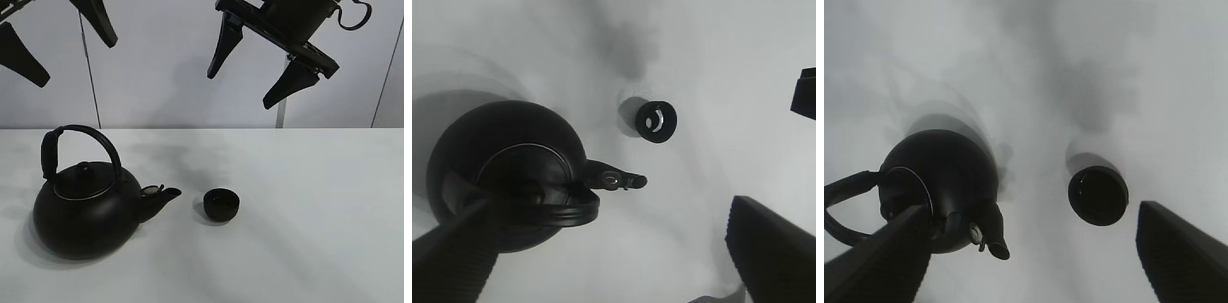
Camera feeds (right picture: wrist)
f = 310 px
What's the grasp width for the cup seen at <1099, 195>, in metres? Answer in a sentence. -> To grasp the cup seen at <1099, 195>, the gripper must open about 0.057 metres.
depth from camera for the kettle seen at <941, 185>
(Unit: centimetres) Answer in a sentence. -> From the lens, the kettle seen at <941, 185> is about 29.2 centimetres away.
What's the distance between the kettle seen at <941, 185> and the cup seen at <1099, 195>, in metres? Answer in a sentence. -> The cup seen at <1099, 195> lies at a distance from the kettle seen at <941, 185> of about 0.152 metres.
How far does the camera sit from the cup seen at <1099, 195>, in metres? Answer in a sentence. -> From where the picture was taken, the cup seen at <1099, 195> is about 0.312 metres away.
